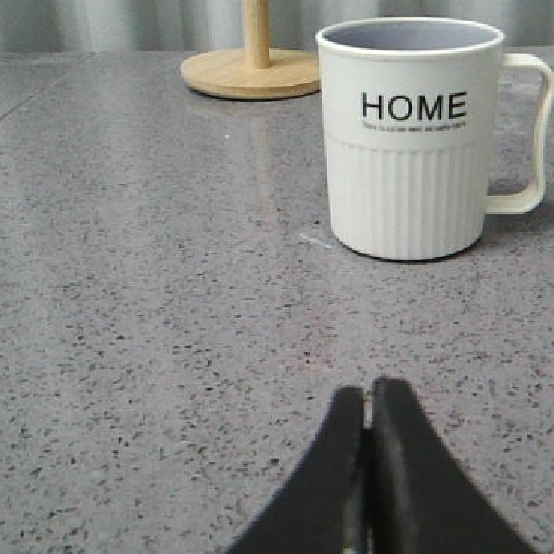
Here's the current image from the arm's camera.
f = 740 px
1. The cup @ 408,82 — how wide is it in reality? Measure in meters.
0.103 metres
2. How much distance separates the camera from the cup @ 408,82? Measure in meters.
0.298 metres
